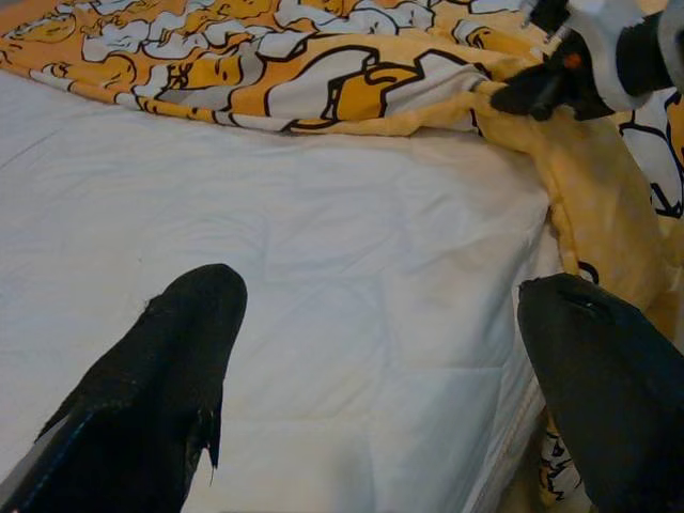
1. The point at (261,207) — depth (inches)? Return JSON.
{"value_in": 15.8}
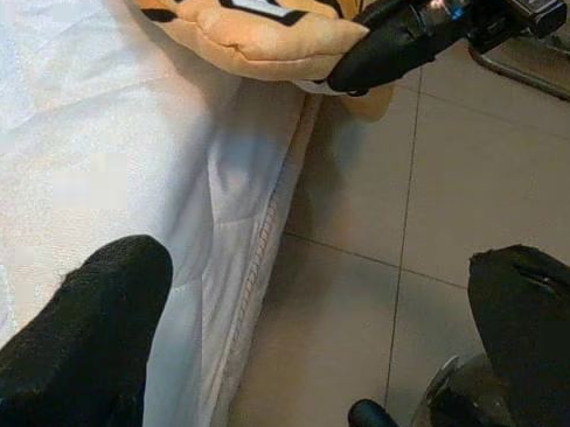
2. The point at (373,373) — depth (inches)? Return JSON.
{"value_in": 31.4}
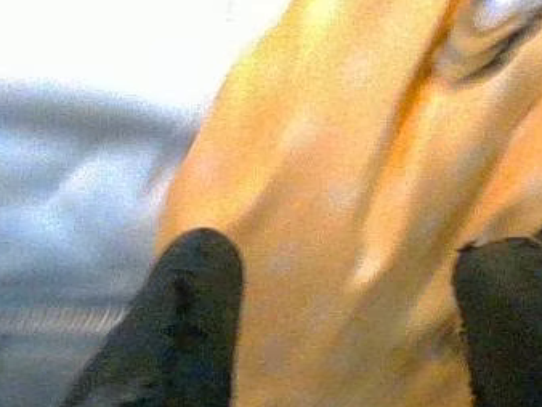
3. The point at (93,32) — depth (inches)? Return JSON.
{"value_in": 10.6}
